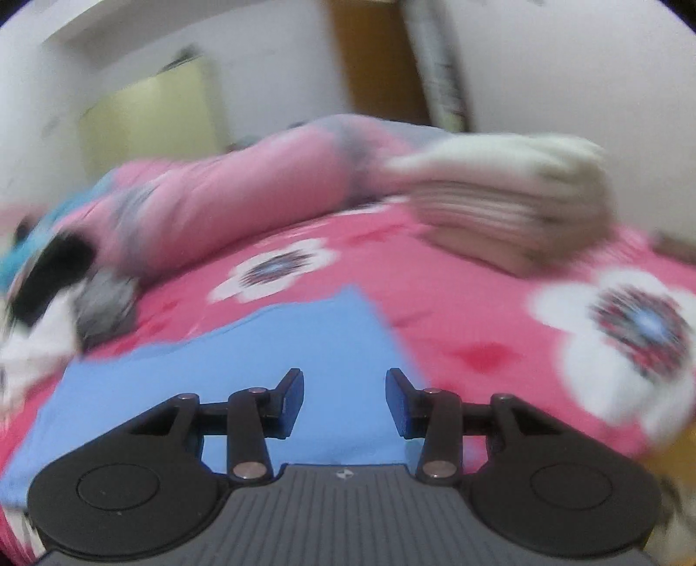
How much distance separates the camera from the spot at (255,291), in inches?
about 21.2 in
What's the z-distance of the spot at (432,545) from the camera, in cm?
about 3.7 cm
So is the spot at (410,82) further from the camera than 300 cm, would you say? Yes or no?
no
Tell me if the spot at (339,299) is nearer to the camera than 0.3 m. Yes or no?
no
